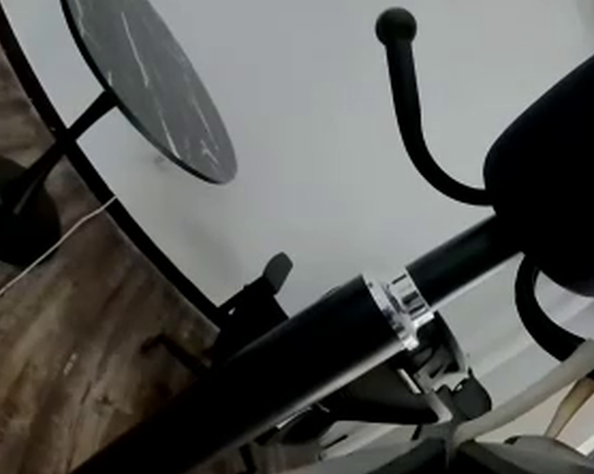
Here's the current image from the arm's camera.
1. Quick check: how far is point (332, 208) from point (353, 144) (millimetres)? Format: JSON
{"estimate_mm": 315}
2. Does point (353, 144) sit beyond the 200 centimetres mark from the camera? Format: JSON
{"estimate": false}
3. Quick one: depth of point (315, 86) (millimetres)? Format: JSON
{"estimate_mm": 1378}
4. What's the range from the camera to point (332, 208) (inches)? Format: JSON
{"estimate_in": 62.3}
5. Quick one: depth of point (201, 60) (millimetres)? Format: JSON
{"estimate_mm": 1336}
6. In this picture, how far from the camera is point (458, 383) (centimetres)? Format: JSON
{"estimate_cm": 119.3}
